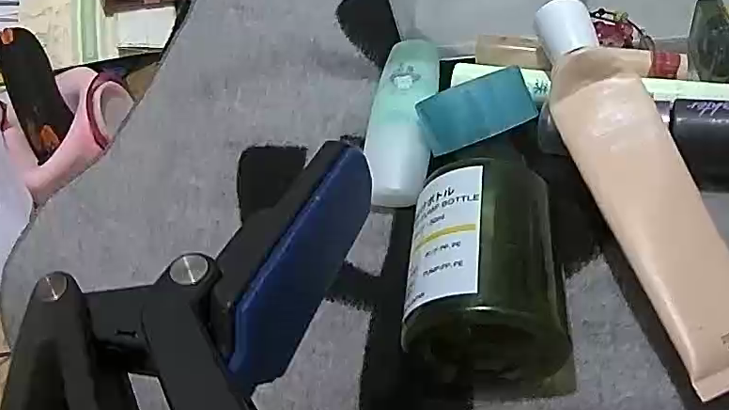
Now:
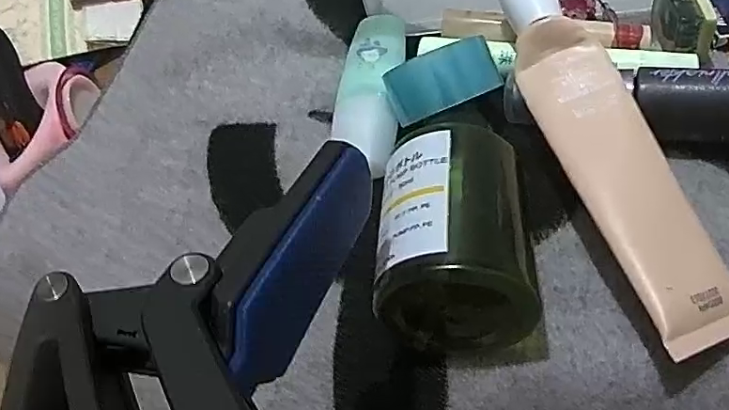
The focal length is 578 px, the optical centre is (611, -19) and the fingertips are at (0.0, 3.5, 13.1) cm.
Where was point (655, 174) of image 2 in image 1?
[688, 209]
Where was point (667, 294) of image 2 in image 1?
[697, 334]
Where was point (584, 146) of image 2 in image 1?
[618, 179]
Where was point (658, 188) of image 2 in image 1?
[691, 223]
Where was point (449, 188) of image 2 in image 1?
[480, 226]
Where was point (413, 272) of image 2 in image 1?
[443, 312]
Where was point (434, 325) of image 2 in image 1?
[461, 359]
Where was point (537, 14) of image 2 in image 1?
[573, 44]
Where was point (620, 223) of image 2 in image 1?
[652, 259]
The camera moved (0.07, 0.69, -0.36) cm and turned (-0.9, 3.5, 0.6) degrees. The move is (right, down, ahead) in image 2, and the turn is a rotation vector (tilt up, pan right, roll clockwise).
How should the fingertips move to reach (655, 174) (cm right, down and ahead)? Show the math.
Match in image 1: (688, 209)
Lens distortion: too large to triangulate
Depth ≈ 16.4 cm
Right of the camera ≈ 1.3 cm
Down from the camera ≈ 5.7 cm
From the fingertips = (right, down, depth) − fingertips = (1.3, 5.7, 16.4) − (0.0, 3.5, 13.1) = (1.3, 2.2, 3.3) cm
Is that point where the fingertips would close? no
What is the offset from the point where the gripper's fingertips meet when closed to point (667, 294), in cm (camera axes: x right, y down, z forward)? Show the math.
Match in image 1: (697, 334)
Lens distortion: too large to triangulate
Depth ≈ 13.4 cm
Right of the camera ≈ 1.5 cm
Down from the camera ≈ 8.1 cm
From the fingertips = (right, down, depth) − fingertips = (1.5, 8.1, 13.4) − (0.0, 3.5, 13.1) = (1.5, 4.6, 0.3) cm
Is that point where the fingertips would close? no
